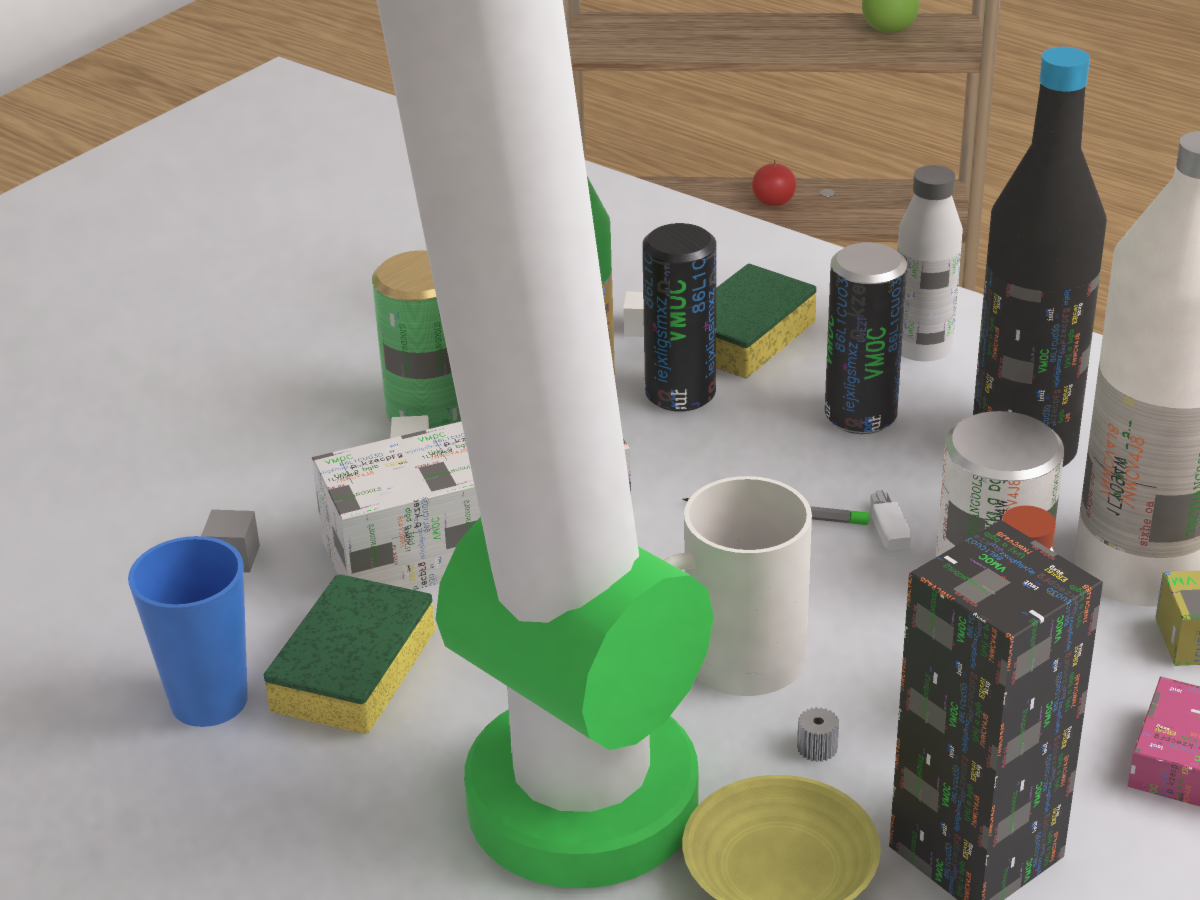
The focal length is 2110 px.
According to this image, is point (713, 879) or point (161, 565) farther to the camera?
point (161, 565)

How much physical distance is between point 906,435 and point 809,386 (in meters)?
0.09

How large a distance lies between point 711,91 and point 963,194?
3.435 ft

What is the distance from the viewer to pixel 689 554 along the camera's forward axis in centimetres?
126.5

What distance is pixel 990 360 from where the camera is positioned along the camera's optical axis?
4.767ft

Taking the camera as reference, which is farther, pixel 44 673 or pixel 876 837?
pixel 44 673

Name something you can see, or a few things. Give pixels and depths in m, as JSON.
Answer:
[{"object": "box", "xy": [991, 712], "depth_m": 1.072}, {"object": "sponge", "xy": [759, 317], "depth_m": 1.601}]

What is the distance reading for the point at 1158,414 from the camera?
4.197ft

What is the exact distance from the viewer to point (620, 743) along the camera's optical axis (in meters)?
1.12

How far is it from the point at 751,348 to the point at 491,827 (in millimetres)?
525

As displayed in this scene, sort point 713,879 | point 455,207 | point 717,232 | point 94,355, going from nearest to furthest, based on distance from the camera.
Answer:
point 455,207
point 713,879
point 94,355
point 717,232

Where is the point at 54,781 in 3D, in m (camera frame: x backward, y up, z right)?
(-1.259, -0.198, -0.326)

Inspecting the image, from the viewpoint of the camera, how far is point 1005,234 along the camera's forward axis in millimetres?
1393

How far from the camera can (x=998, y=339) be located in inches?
56.58

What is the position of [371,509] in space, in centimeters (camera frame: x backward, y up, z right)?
(-135.1, -3.8, -14.7)

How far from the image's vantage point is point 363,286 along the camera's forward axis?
5.645ft

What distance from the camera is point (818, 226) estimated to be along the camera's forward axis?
10.091 ft

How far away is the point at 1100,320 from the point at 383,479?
2216mm
